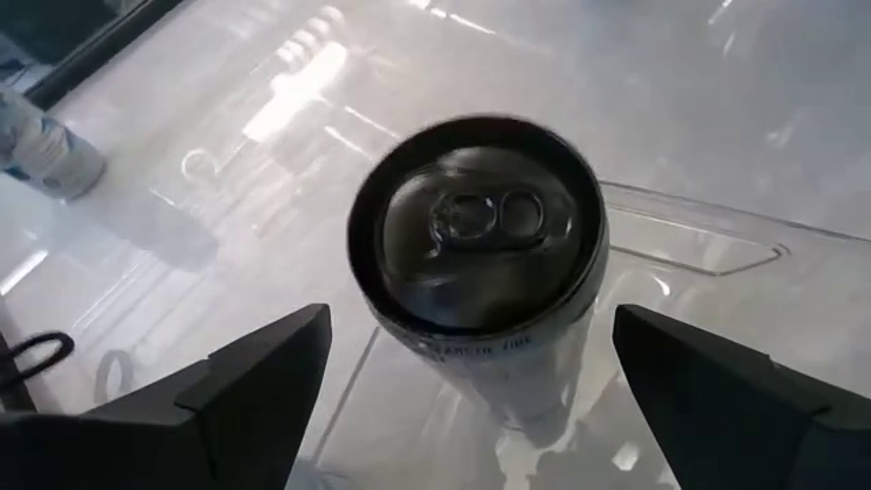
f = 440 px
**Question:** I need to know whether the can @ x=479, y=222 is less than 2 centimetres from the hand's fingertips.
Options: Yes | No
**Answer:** No

